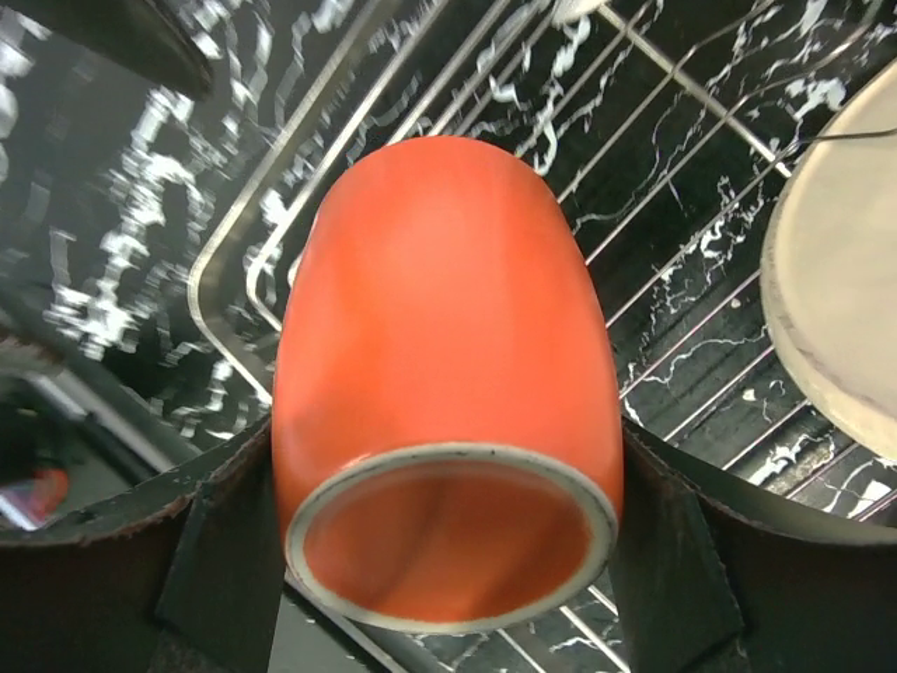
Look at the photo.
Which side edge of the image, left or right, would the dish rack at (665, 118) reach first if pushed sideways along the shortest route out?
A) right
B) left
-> A
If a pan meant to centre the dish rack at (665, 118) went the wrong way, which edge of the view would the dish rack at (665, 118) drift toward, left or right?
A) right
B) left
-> A
